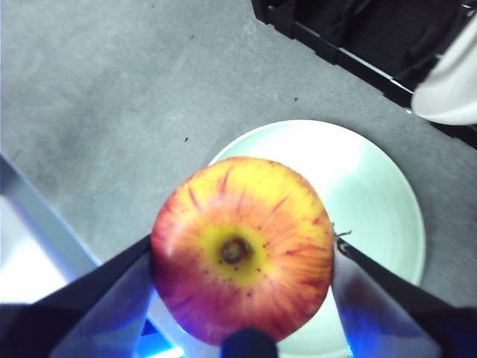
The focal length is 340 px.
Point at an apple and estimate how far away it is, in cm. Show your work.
Location: (242, 235)
Endpoints: (152, 253), (332, 247)
Span in the image = √((332 − 152)² + (253 − 247)²) = 180 px
Physical span ≈ 6.2 cm
Depth = focal length × physical span / span in the image = 340 × 6.2 / 180 = 11.7 cm
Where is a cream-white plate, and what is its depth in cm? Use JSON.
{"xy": [368, 198], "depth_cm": 29.9}
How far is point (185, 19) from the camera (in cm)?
39.1
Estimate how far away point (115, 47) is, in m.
0.403
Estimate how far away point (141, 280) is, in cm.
11.3
